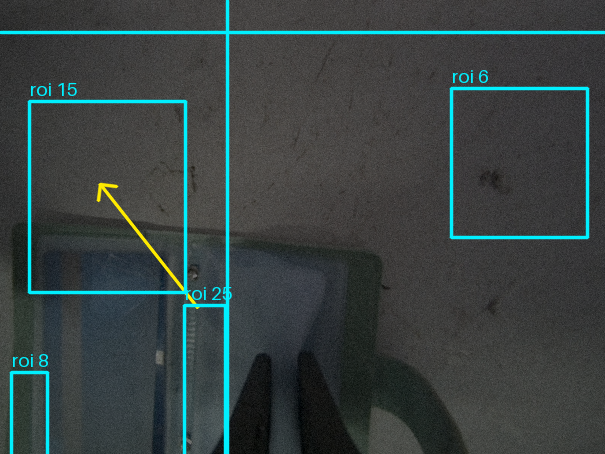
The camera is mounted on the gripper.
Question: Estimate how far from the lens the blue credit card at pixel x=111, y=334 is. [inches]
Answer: Depth: 4.3 inches.

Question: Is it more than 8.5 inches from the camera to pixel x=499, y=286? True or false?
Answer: False

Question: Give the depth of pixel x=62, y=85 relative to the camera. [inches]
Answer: It's roughly 4.1 inches from the lens.

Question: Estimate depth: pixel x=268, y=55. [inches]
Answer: That's 4.2 inches.

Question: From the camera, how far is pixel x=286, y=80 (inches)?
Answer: About 4.2 inches from the camera.

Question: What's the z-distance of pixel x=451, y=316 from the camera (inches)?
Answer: Close to 4.5 inches.

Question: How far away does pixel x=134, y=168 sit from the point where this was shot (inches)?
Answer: Approximately 4.3 inches.

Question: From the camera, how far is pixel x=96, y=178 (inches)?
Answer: Roughly 4.3 inches from the viewpoint.

